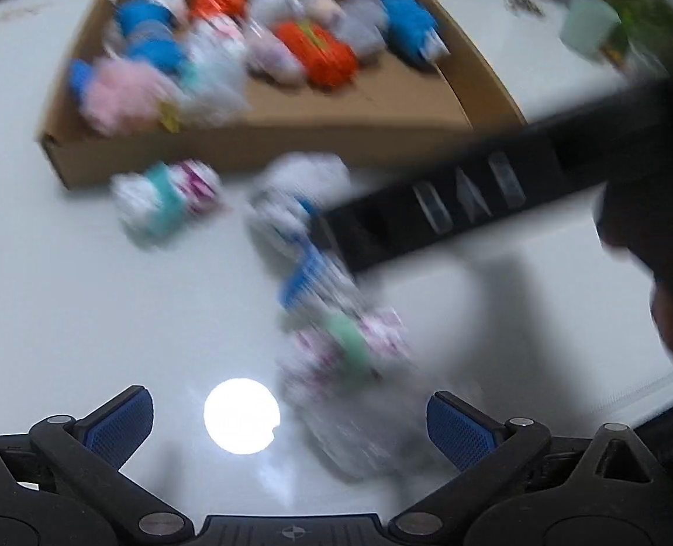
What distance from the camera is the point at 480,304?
0.772 feet

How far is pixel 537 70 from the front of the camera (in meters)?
0.398

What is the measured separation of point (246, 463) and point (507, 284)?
0.577 ft

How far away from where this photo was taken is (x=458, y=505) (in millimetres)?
64

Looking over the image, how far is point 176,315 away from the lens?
202 mm

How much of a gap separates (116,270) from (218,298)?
2.30 inches

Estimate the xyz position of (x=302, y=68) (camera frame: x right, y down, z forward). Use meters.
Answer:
(-0.022, -0.147, 0.287)

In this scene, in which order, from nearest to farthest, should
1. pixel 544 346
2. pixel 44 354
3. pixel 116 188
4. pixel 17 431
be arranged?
pixel 17 431
pixel 44 354
pixel 116 188
pixel 544 346

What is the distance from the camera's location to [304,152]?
9.83 inches

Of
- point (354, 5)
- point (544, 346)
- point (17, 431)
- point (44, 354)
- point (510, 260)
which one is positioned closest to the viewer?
point (17, 431)

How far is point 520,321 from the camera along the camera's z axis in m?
0.235

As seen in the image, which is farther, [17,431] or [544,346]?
[544,346]

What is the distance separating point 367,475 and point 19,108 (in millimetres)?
353

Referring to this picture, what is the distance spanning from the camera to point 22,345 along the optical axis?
0.177 meters

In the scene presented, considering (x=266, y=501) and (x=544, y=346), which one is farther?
(x=544, y=346)

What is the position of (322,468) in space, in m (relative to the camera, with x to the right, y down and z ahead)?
(-0.005, 0.086, 0.178)

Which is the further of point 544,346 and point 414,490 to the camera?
point 544,346

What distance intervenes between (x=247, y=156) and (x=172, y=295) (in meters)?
0.091

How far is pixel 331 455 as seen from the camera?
174 mm

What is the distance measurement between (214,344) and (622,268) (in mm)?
285

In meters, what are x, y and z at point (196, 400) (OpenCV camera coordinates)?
(-0.062, 0.058, 0.183)

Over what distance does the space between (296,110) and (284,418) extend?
204mm

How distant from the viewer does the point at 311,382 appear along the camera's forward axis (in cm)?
17.4
